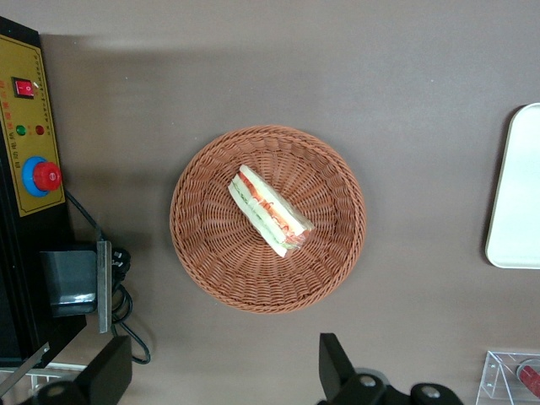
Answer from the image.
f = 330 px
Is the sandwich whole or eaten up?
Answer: Not eaten up
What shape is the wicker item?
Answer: Round
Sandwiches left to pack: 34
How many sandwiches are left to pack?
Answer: 34 sandwiches
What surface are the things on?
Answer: They are on a plain grey surface.
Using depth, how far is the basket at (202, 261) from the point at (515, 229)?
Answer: 20.4 in.
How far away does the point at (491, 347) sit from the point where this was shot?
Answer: 23.3 in.
